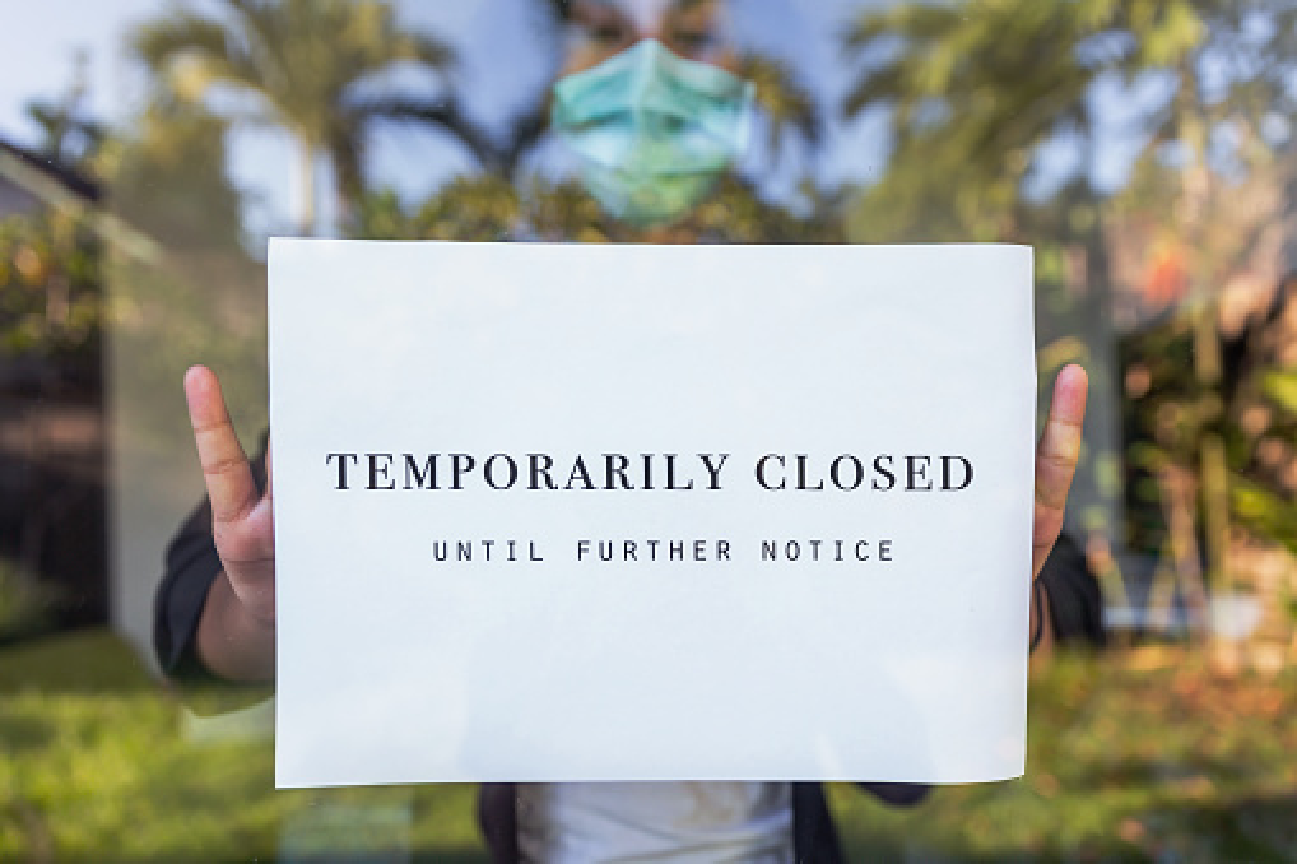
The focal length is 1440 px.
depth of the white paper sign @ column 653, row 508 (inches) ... 24.4
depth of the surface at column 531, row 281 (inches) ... 24.1
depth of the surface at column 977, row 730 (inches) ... 24.9
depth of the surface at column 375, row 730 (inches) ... 24.6
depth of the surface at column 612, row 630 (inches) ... 24.5
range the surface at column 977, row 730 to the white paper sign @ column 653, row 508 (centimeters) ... 17.4
